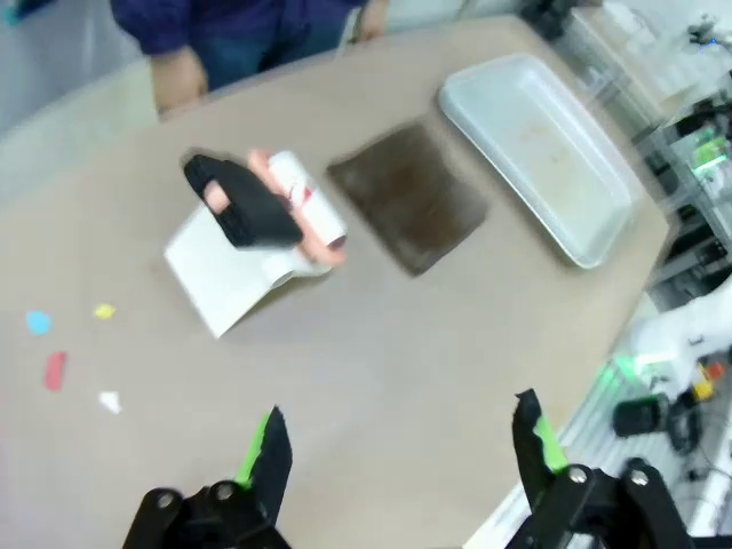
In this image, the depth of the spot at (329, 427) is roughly 382 millimeters.
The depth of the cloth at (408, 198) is 499 millimeters.
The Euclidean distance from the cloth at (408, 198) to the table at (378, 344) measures 185 millimeters.
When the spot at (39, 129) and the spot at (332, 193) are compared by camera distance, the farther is the spot at (39, 129).
